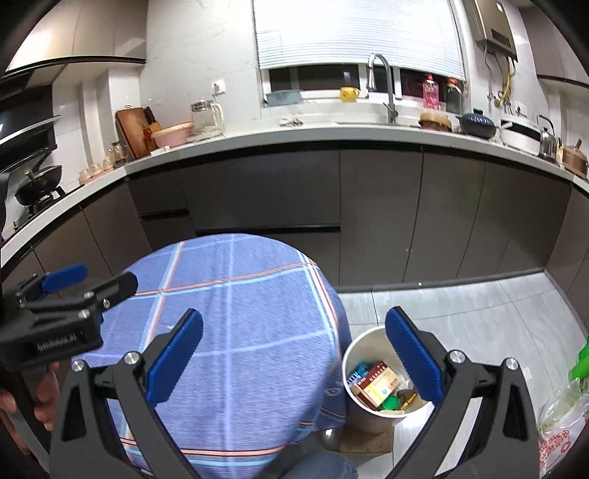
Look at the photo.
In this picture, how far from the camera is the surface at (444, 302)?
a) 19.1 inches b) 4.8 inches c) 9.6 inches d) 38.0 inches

d) 38.0 inches

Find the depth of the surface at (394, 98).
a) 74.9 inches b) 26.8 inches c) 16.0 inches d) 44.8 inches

d) 44.8 inches

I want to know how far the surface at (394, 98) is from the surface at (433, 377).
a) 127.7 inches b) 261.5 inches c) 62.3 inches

c) 62.3 inches

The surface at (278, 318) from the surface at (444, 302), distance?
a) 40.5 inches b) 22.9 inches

a) 40.5 inches

